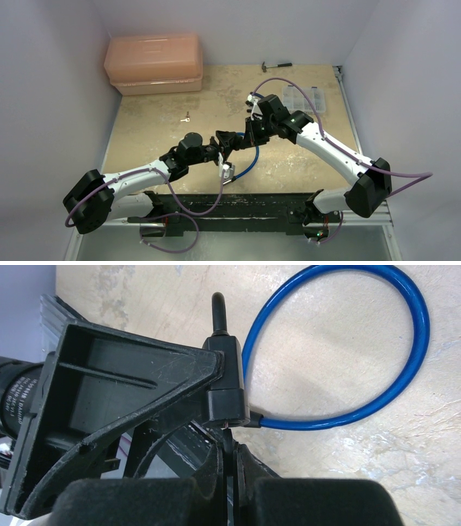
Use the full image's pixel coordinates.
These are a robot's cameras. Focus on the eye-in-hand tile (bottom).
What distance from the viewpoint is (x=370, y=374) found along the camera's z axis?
0.815 ft

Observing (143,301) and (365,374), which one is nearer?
(365,374)

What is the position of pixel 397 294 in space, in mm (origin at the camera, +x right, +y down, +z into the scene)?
(155, -99, 221)

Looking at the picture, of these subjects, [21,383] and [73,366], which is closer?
[73,366]

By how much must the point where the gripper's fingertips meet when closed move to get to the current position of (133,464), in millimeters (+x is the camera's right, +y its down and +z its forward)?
(-80, 18, 45)

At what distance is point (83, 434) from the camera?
0.406 feet

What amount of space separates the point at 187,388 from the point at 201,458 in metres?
0.307

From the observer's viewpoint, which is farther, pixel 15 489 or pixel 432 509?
pixel 432 509

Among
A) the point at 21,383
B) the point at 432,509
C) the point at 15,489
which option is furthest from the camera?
the point at 432,509

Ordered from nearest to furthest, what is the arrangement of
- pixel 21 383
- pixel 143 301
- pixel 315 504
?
pixel 315 504 → pixel 21 383 → pixel 143 301

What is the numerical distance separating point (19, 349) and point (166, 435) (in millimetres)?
645

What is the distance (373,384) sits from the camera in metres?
0.249

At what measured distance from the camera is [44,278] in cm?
53.6

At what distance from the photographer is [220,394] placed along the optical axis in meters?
0.123

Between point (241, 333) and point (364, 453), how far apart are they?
0.691ft

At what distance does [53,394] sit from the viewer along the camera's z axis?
117 mm

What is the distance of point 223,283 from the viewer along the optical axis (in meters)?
0.313

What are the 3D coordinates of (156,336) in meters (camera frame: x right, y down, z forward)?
(-0.132, -0.105, 0.400)

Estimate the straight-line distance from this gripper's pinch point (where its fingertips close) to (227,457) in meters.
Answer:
0.019

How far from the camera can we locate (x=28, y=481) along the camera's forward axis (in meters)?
0.114

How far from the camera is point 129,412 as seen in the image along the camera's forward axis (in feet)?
0.404

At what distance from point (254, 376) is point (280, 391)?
4.2 centimetres

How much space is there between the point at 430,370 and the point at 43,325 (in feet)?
2.561

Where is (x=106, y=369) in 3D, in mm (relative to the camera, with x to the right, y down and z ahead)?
(-69, -15, 127)

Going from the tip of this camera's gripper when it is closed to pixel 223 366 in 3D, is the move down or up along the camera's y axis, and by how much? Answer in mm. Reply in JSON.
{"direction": "up", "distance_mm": 53}

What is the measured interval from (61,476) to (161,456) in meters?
0.350

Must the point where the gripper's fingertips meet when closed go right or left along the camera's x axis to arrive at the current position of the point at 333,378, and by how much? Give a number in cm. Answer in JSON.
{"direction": "right", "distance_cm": 11.5}
